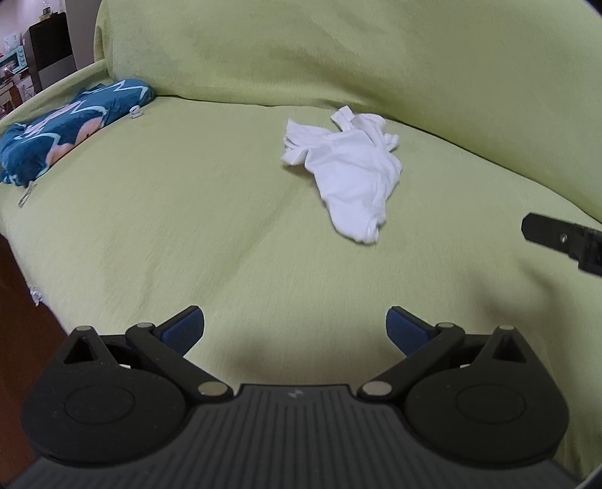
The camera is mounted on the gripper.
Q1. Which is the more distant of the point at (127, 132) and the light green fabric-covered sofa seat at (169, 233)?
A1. the point at (127, 132)

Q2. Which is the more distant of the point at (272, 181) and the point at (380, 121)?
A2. the point at (380, 121)

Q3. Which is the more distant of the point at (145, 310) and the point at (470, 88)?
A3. the point at (470, 88)

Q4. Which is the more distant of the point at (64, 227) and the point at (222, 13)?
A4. the point at (222, 13)

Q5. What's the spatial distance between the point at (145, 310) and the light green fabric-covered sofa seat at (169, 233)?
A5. 10.2 centimeters

